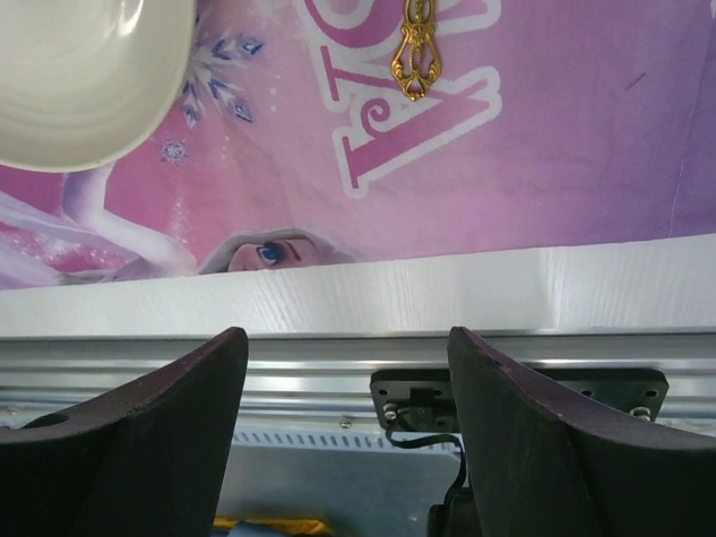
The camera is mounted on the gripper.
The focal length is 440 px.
Input: Please tell me the depth of the surface at column 91, row 139 as seen from the camera. (in mm) Leave out the unit.
Output: 213
Input: Could you figure out which of the surface at column 216, row 195 and the surface at column 561, row 371 is farther away?
Output: surface at column 561, row 371
Input: Which object lies further away from the lens, the surface at column 597, row 181 or the surface at column 173, row 330?
Output: surface at column 173, row 330
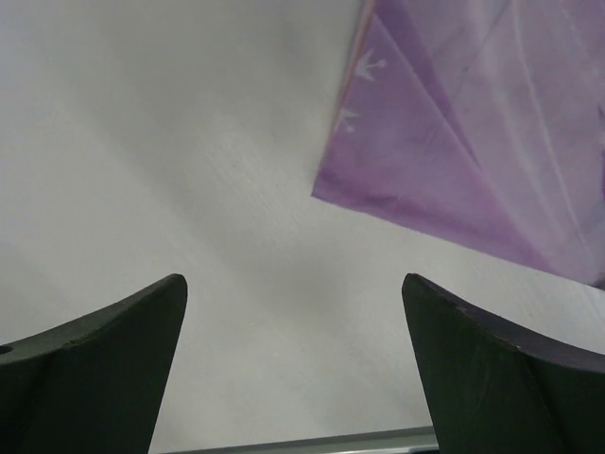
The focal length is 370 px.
Input: Please tell me the depth of the surface at column 559, row 144 as seen from the camera. (in mm) Leave out the unit.
Output: 167
Input: Could you figure out which of the surface at column 125, row 434 and the surface at column 375, row 203 is farther away?
Output: surface at column 375, row 203
Input: Which object lies further away from the lens, the surface at column 209, row 168 or the surface at column 132, row 39?
Output: surface at column 209, row 168
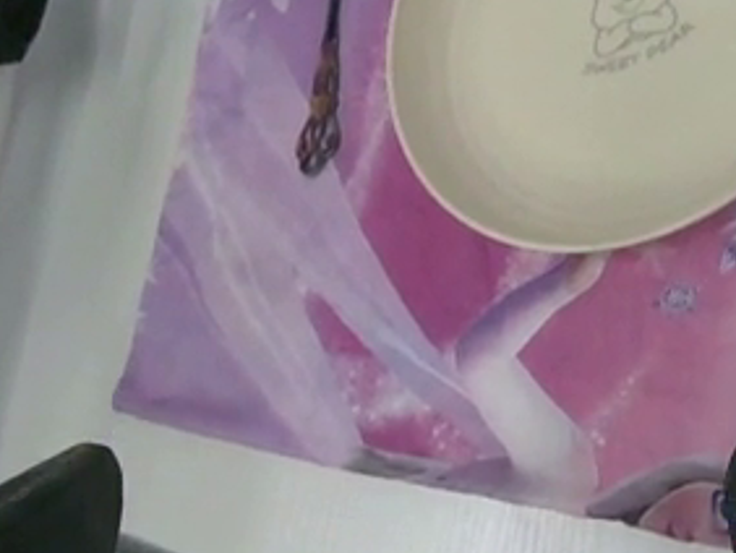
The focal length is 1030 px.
Input: Please tell me the depth of the surface at column 546, row 536 as seen from the camera. (in mm) Leave out the unit.
Output: 365
Input: Could you figure out which of the surface at column 306, row 418 and the surface at column 155, row 314 is farther away?
Output: surface at column 155, row 314
Input: Which object lies further away from the lens, the surface at column 533, row 254 or the surface at column 27, row 241?
Output: surface at column 27, row 241
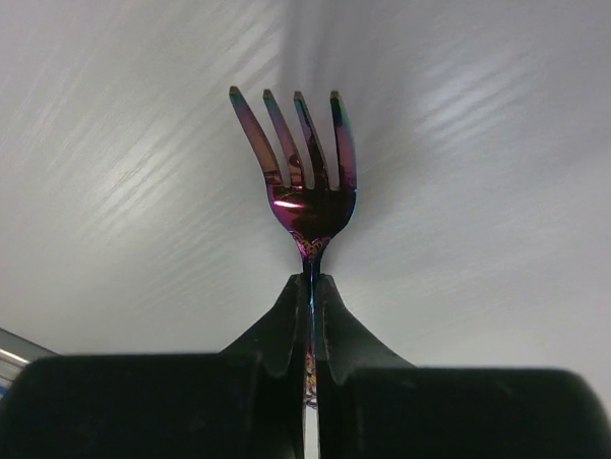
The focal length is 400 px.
Input: Please tell me the depth of the surface at column 319, row 8 as seen from the camera. (in mm) Leave out the unit.
Output: 93
Input: Could you figure out which of the surface at column 172, row 275 and the surface at column 591, row 44 is farther away?
Output: surface at column 172, row 275
Input: Which object lies further away from the lens, the surface at column 147, row 291 or the surface at column 422, row 120?
Output: surface at column 147, row 291
